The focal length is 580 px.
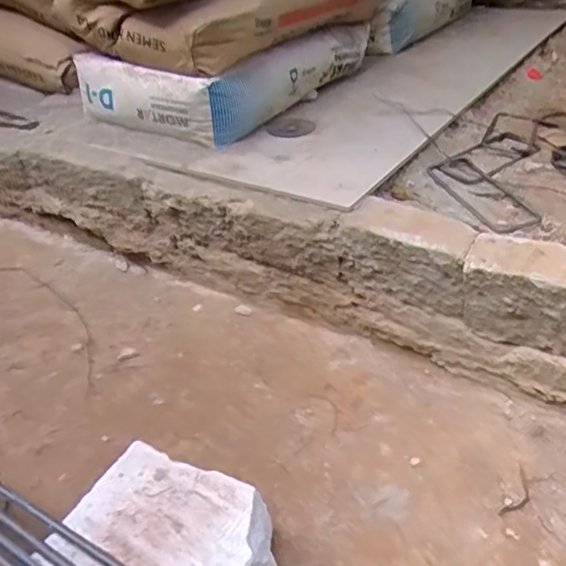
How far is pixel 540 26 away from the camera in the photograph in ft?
4.858

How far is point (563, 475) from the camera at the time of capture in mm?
651

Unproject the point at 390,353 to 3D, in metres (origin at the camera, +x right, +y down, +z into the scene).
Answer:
(0.154, 0.101, 0.836)

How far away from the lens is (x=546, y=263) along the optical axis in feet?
2.100

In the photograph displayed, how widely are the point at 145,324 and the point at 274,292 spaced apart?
225mm

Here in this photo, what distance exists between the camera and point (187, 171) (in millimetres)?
911

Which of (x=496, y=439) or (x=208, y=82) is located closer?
(x=496, y=439)

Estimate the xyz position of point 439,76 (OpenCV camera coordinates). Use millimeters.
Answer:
(323, -426, 1208)

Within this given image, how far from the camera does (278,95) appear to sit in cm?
104.0

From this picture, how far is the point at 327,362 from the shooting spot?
831 millimetres

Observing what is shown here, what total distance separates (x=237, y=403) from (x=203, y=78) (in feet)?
1.634

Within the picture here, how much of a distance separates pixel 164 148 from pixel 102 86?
166 millimetres

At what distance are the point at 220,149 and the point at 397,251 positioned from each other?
389 millimetres

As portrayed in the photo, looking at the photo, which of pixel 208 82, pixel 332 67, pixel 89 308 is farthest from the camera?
pixel 332 67

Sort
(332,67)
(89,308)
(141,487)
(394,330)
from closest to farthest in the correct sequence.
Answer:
1. (141,487)
2. (394,330)
3. (89,308)
4. (332,67)

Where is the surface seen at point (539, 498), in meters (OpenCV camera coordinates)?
(0.276, 0.231, 0.628)

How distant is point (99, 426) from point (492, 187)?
664 millimetres

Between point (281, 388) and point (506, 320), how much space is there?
0.307 meters

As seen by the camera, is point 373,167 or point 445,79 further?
point 445,79

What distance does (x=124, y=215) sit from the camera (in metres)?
1.048

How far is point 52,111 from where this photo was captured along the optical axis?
1290 millimetres

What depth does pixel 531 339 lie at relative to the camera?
2.262 feet

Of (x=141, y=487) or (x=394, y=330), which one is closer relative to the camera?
(x=141, y=487)
